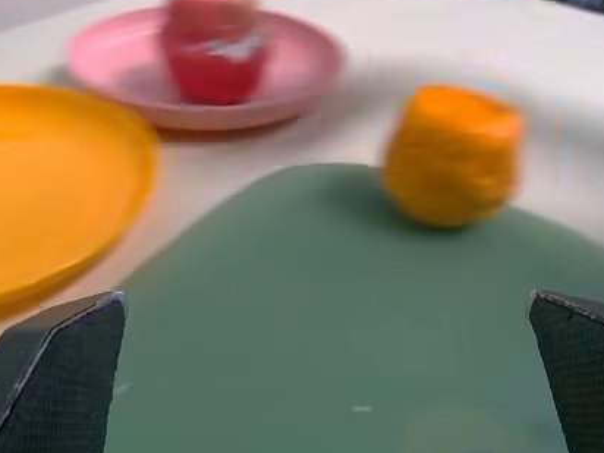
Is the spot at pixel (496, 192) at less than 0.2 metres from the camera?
no
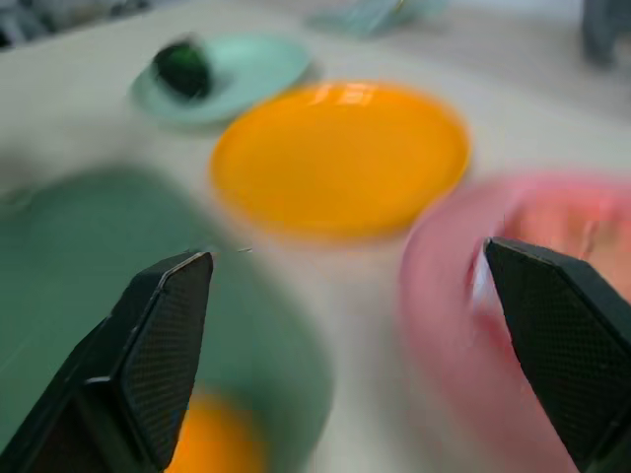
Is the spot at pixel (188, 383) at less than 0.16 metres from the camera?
yes
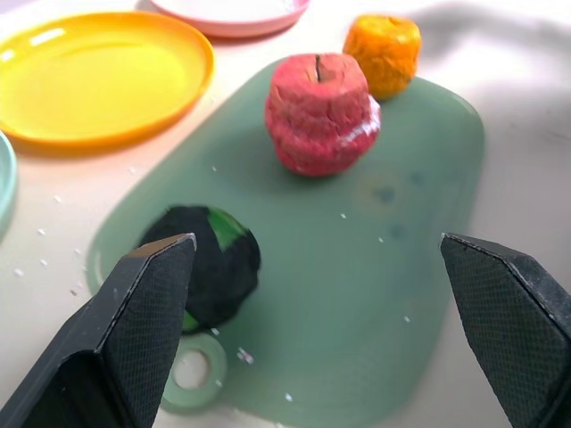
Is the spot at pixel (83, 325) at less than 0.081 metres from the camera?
yes
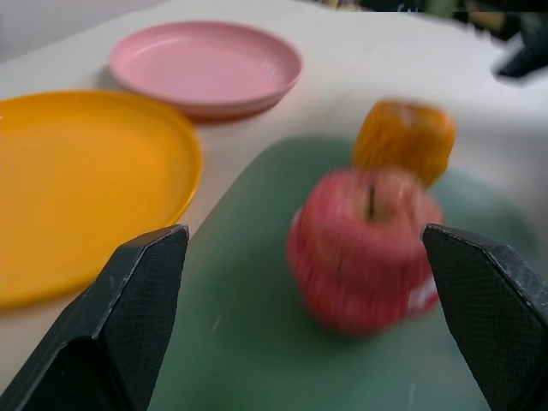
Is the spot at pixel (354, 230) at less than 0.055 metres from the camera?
no
